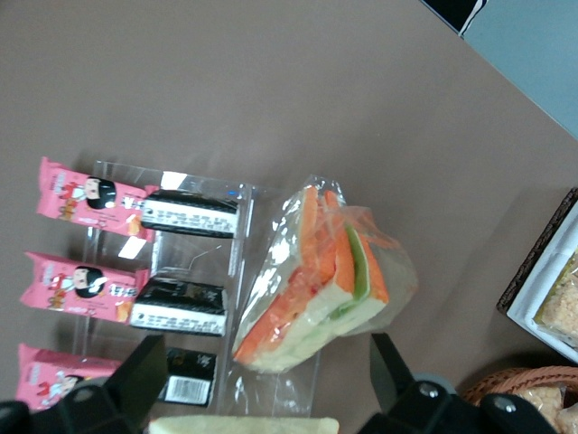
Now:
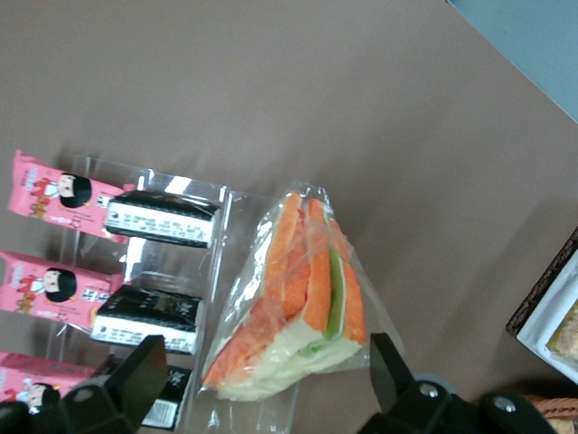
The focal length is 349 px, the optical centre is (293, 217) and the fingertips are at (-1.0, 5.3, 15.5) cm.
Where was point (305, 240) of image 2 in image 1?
[327, 224]
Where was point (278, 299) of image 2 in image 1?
[314, 268]
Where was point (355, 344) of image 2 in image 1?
[380, 303]
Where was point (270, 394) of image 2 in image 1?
[296, 364]
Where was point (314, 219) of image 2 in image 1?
[331, 207]
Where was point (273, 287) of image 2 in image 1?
[309, 258]
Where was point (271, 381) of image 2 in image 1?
[300, 347]
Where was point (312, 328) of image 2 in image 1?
[344, 290]
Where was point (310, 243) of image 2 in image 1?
[331, 226]
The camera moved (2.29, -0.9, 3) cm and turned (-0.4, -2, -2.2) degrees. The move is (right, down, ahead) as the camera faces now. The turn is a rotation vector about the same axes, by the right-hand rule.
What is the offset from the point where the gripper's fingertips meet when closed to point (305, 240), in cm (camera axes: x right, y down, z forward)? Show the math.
Same point in image 1: (327, 224)
Lens distortion: small
Without the rotation = (327, 224) rotated by (0.4, 2, 2.2) degrees = (339, 223)
Disparity in x = 339 − 305 = 34 px
Pixels from centre = 339 − 293 = 46 px
Depth = (focal length × move right − pixels from centre × move ahead) ÷ disparity = (349 × 2.29 − 46 × 3) ÷ 34 = (799.21 − 138) ÷ 34 = 661.21 ÷ 34 = 19.4 cm
Right of the camera = (x − centre x) × depth ÷ focal length = (305 − 293) × 19.4 ÷ 349 = 0.7 cm
Down from the camera = (y − centre y) × depth ÷ focal length = (240 − 217) × 19.4 ÷ 349 = 1.3 cm
Offset = (right, down, depth) − fingertips = (0.7, 1.3, 19.4) − (-1.0, 5.3, 15.5) = (1.7, -4.0, 3.9) cm
Would closing now pinch that exact spot? no
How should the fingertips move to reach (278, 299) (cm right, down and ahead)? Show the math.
Same point in image 1: (314, 268)
Lens distortion: small
Without the rotation = (314, 268) rotated by (0.4, 2, 2.2) degrees = (324, 267)
Disparity in x = 324 − 278 = 46 px
Pixels from centre = 324 − 293 = 31 px
Depth = (focal length × move right − pixels from centre × move ahead) ÷ disparity = (349 × 2.29 − 31 × 3) ÷ 46 = (799.21 − 93) ÷ 46 = 706.21 ÷ 46 = 15.4 cm
Right of the camera = (x − centre x) × depth ÷ focal length = (278 − 293) × 15.4 ÷ 349 = -0.7 cm
Down from the camera = (y − centre y) × depth ÷ focal length = (299 − 217) × 15.4 ÷ 349 = 3.6 cm
Offset = (right, down, depth) − fingertips = (-0.7, 3.6, 15.4) − (-1.0, 5.3, 15.5) = (0.3, -1.7, -0.1) cm
Would closing now pinch that exact spot? maybe
